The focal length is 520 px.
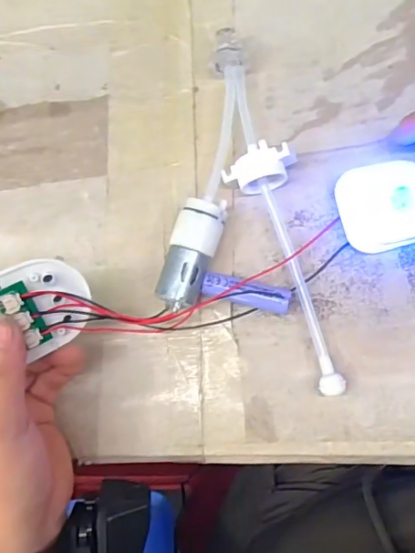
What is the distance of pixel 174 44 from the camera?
32.4 cm

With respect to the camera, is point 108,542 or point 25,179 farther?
point 25,179

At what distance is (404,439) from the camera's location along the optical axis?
0.902ft

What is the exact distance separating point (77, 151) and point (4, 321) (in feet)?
0.417

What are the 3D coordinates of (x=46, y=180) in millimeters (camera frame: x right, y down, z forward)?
(-102, -61, 331)

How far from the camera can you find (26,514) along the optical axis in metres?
0.243

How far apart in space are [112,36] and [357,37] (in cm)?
15.1

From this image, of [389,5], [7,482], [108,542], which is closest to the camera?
[7,482]

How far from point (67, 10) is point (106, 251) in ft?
0.519

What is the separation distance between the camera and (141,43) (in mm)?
326

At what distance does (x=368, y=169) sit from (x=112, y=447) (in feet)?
0.700

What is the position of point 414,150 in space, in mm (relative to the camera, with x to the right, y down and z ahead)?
(115, -70, 287)

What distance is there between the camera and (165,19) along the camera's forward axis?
325mm

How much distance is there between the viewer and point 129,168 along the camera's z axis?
1.049 ft

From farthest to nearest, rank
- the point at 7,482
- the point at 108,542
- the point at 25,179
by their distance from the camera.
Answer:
the point at 25,179, the point at 108,542, the point at 7,482

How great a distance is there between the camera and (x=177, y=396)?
0.296m

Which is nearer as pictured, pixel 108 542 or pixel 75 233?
pixel 108 542

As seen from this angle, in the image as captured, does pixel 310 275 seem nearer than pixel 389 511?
Yes

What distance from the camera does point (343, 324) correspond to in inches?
11.37

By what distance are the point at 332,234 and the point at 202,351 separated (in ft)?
0.329

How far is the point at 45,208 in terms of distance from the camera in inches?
12.85

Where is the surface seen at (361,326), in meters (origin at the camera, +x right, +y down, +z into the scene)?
(0.085, 0.028, 0.287)

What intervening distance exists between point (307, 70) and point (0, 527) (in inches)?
11.48
